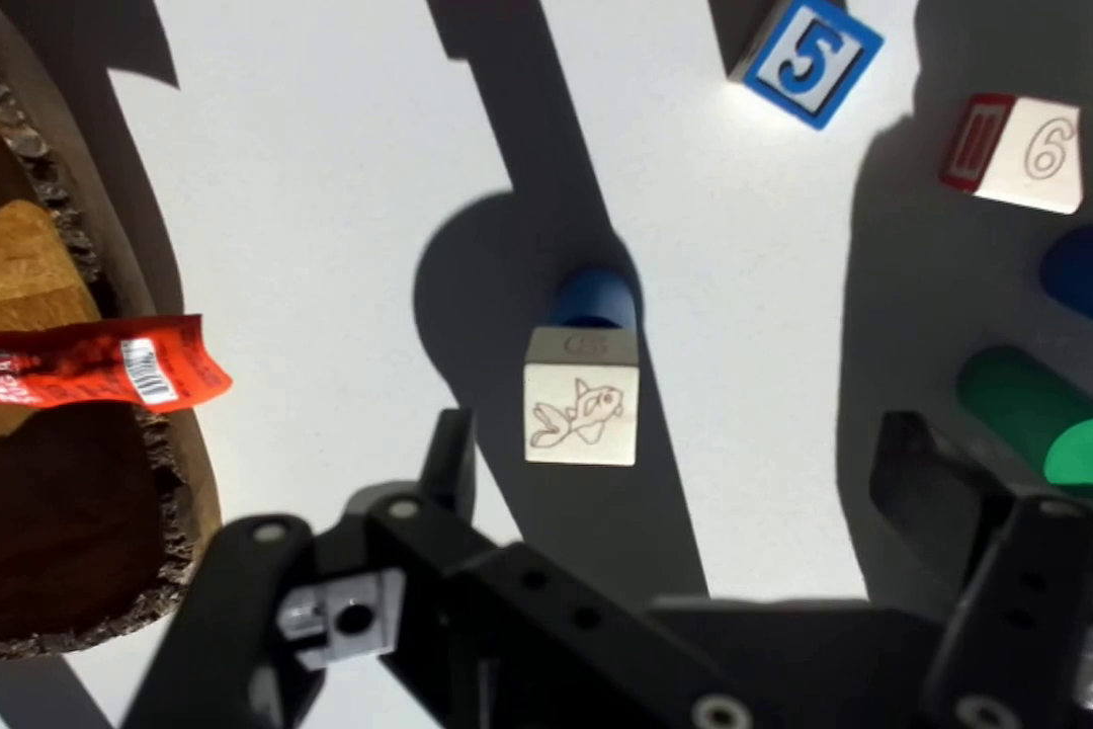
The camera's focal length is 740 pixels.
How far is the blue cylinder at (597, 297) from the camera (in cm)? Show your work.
Real size ~ 2.7 cm
Opposite edges: (556, 294), (634, 301)
Size in pixels = sqrt((634 - 556)**2 + (301 - 294)**2) = 78 px
Depth = focal length * real size / size in pixels = 740 * 2.7 / 78 = 25.6 cm
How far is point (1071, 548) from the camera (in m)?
0.104
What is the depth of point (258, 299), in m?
0.294
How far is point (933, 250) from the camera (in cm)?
26.2
